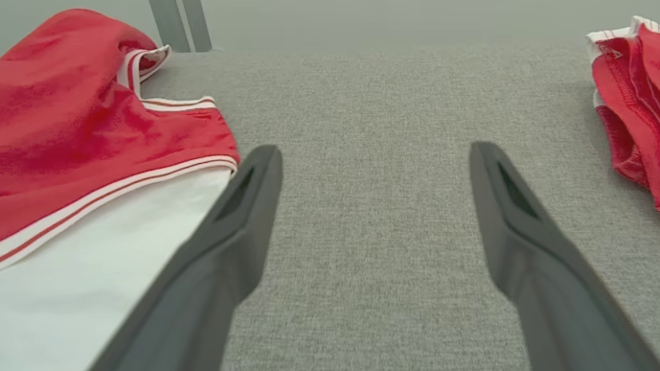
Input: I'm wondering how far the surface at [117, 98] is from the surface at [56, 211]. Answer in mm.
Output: 98 mm
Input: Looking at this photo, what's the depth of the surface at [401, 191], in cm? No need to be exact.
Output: 27 cm
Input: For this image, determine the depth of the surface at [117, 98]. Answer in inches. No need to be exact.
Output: 13 in
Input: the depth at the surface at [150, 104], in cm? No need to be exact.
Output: 35 cm
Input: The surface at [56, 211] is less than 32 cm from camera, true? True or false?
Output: true
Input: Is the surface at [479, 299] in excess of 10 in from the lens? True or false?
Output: false
